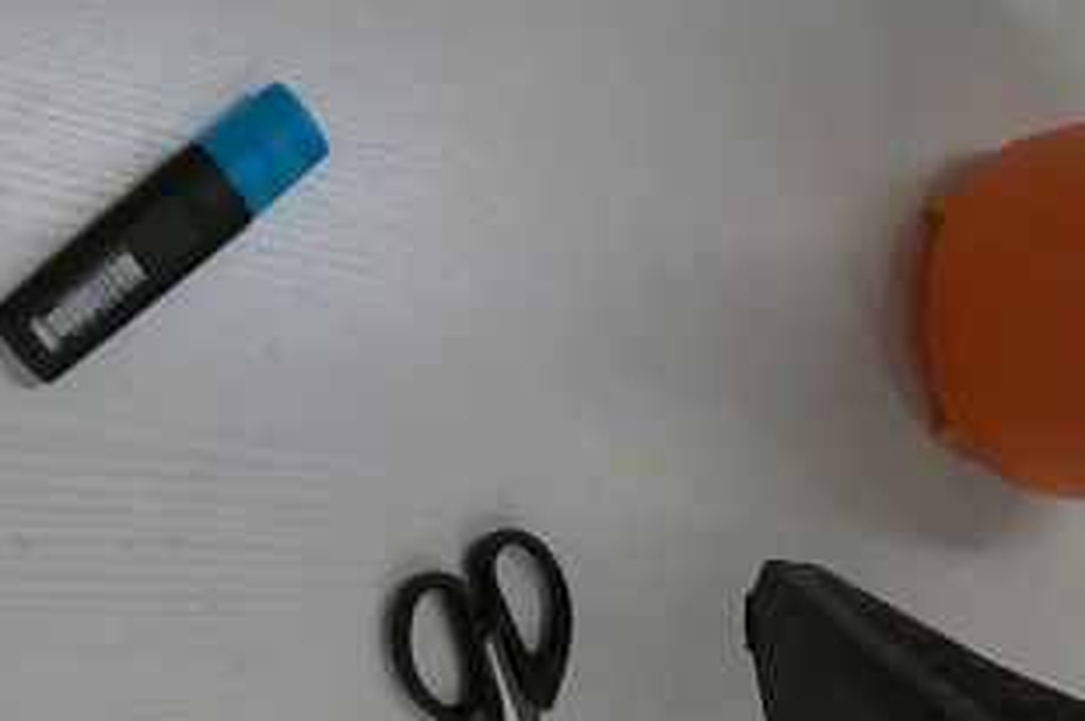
Turning the camera which way, right or left, would succeed in moving the blue-capped black marker at pixel (x=239, y=166) toward the centre of the frame?
[a] left
[b] right
Answer: [a] left
A point one quarter of the way from the blue-capped black marker at pixel (x=239, y=166) toward the scissors at pixel (x=512, y=680) lies on which side of the blue-capped black marker at pixel (x=239, y=166), left or right?
[a] right
[b] left
Answer: [a] right
If detections are sorted by top-left-origin y in ascending order, which comes first, the blue-capped black marker at pixel (x=239, y=166) or the scissors at pixel (x=512, y=680)?
[a] the scissors
[b] the blue-capped black marker
Answer: [b] the blue-capped black marker
